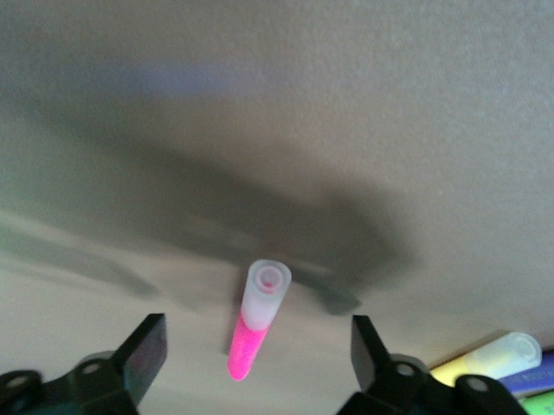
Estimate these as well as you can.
### The gripper tips — how far from the pink marker? Answer in a sentence.
The fingertips are 55 mm from the pink marker.

